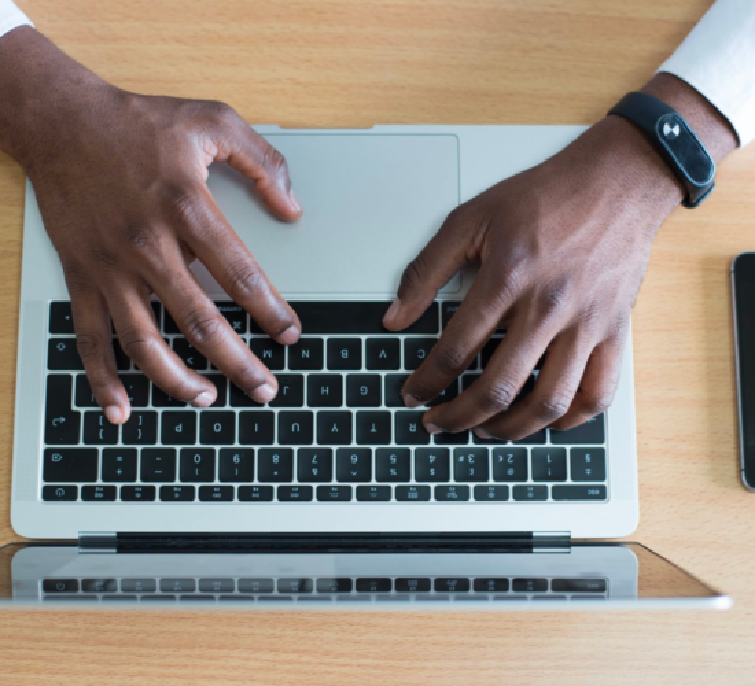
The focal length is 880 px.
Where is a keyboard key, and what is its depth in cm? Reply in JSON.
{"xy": [356, 318], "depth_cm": 43.1}
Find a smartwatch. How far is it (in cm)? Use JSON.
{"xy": [671, 143], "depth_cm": 41.8}
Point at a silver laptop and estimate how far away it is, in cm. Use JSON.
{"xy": [319, 401], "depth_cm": 42.8}
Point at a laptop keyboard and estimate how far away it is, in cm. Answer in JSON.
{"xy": [301, 426], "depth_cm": 42.7}
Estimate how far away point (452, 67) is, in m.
0.454
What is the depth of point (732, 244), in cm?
44.9
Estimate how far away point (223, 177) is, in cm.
44.2
